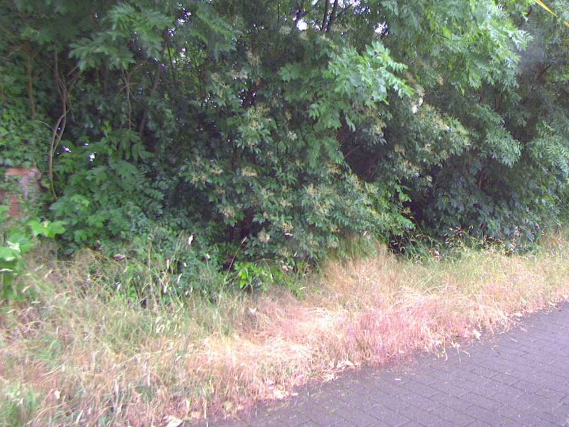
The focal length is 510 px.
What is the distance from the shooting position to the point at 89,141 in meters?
4.57

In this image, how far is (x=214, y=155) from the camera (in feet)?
16.1

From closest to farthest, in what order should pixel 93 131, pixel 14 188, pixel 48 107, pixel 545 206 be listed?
pixel 14 188
pixel 93 131
pixel 48 107
pixel 545 206

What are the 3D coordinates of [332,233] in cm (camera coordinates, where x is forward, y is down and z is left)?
(561, 21, -54)

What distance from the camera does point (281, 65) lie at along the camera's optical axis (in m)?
4.34

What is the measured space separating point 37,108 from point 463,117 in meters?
5.34

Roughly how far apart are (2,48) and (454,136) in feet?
15.9

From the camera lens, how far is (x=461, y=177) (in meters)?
7.63

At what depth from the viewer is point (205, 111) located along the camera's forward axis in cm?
504

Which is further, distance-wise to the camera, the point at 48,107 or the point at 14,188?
the point at 48,107

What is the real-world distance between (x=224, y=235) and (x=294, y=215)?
6.52 ft

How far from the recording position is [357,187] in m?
5.68

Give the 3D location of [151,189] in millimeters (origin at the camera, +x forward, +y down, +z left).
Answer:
(4828, -220, 1243)

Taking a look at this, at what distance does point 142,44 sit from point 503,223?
7.17 meters

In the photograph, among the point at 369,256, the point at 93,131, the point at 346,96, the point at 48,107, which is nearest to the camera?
the point at 346,96

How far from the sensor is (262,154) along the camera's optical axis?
4.70m

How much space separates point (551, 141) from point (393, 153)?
227 centimetres

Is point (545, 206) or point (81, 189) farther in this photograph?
point (545, 206)

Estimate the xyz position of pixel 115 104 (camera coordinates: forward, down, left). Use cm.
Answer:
(432, -88, 142)

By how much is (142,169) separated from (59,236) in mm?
890

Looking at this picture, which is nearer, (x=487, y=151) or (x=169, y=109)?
(x=169, y=109)

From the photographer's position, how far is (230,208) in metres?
4.74

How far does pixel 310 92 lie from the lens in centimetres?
439
